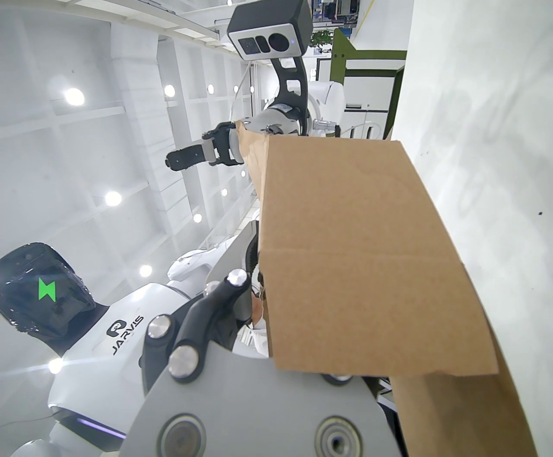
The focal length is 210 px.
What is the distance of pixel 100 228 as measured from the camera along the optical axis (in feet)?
11.634

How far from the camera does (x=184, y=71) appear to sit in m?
4.356

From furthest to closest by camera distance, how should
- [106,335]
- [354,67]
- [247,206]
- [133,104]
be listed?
[247,206] > [133,104] > [354,67] > [106,335]

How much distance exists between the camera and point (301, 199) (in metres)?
0.082

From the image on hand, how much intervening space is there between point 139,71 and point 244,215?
4474mm

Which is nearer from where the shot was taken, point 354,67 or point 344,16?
point 354,67

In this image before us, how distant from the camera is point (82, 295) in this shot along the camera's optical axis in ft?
1.483

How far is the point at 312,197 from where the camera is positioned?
0.083 meters

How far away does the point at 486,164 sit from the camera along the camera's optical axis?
20.8cm

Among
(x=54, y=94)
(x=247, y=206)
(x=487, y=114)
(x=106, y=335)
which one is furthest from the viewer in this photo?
(x=247, y=206)

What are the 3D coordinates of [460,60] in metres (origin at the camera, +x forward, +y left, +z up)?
(0.247, -0.253, 0.209)

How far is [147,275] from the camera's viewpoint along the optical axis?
4.232 m

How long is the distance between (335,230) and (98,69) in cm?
522.2

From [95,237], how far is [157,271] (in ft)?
4.563

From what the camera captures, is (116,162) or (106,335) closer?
(106,335)

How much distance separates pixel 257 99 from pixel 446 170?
744.4 centimetres

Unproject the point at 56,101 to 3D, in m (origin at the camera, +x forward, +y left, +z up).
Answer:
(2.864, 3.346, 1.789)

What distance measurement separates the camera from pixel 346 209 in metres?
0.079

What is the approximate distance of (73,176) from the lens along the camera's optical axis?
124.84 inches

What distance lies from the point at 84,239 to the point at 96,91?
2.579m

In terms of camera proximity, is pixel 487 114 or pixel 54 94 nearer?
pixel 487 114

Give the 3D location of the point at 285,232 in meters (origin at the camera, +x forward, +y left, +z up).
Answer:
(0.072, -0.004, -0.005)

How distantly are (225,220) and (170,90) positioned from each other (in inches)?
136.55
